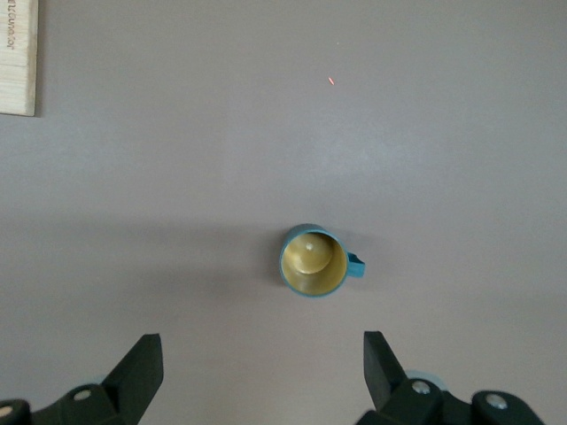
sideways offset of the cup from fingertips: right by 58 millimetres
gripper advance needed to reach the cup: 330 millimetres
